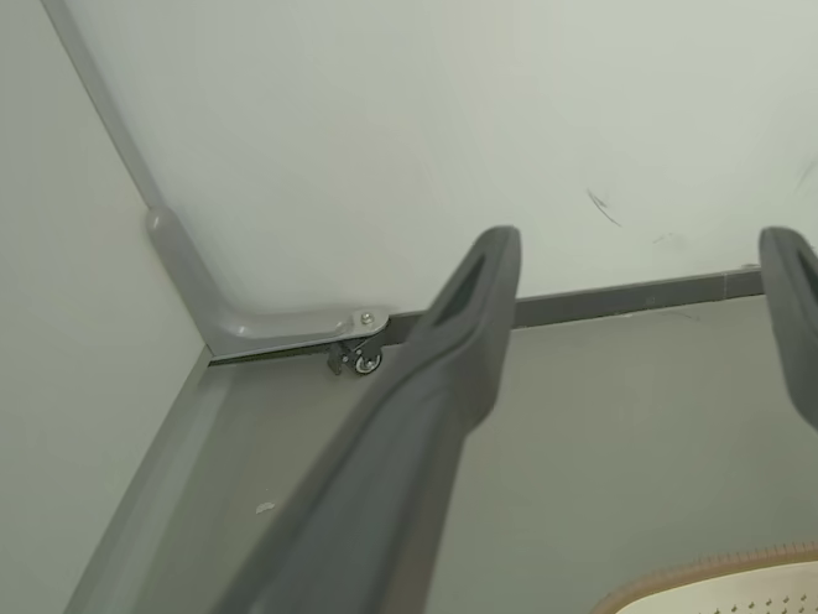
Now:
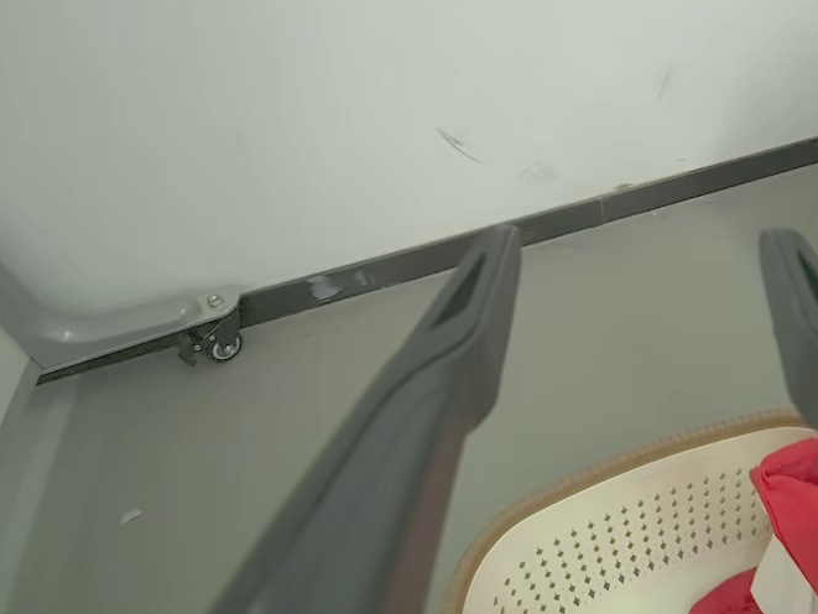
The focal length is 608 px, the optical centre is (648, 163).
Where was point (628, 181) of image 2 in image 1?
[753, 262]
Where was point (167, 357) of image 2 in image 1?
[316, 362]
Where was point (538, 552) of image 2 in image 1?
out of view
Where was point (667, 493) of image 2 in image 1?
[779, 600]
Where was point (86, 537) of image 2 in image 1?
[225, 520]
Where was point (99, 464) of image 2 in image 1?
[245, 452]
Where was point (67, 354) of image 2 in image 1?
[237, 346]
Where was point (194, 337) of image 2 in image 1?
[344, 348]
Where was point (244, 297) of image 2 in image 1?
[391, 319]
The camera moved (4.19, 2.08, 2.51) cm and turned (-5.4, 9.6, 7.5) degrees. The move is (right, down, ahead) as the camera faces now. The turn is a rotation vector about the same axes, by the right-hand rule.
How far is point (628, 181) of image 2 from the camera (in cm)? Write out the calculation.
Same point in image 1: (753, 262)
Lens distortion: small
Without the rotation = (753, 262) rotated by (5.4, -9.6, -7.5) degrees = (658, 195)
Disparity in x = 658 − 628 = 30 px
Pixels from centre = 658 − 648 = 10 px
Depth = (focal length × move right − pixels from centre × move ahead) / disparity = (608 × 4.19 − 10 × 2.51) / 30 = (2547.52 − 25.1) / 30 = 2522.42 / 30 = 84.1 cm
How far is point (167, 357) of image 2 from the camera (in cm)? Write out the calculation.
Same point in image 1: (316, 362)
Lens distortion: too large to triangulate
Depth by eye ≈ 69.2 cm
